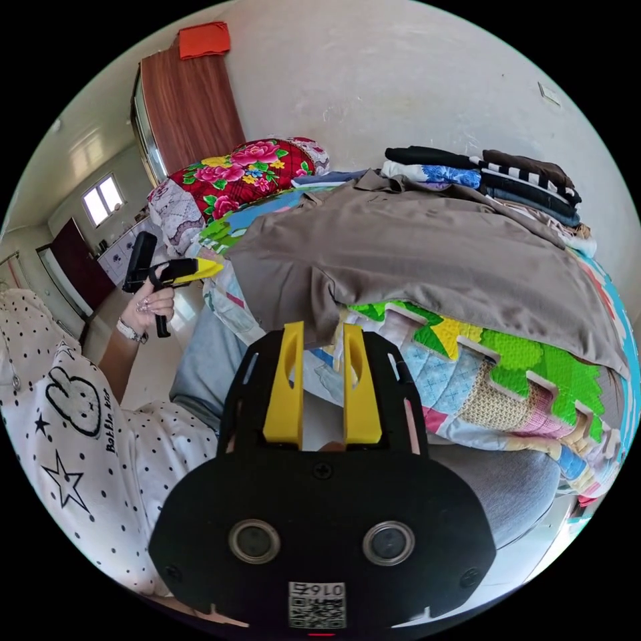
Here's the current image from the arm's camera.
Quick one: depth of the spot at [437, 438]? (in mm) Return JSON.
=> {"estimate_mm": 230}
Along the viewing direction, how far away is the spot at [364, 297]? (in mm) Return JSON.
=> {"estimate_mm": 252}
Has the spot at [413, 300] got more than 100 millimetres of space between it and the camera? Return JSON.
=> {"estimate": true}
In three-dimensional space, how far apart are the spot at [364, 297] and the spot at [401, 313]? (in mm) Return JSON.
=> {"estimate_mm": 58}
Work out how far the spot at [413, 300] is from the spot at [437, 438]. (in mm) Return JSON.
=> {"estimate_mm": 217}
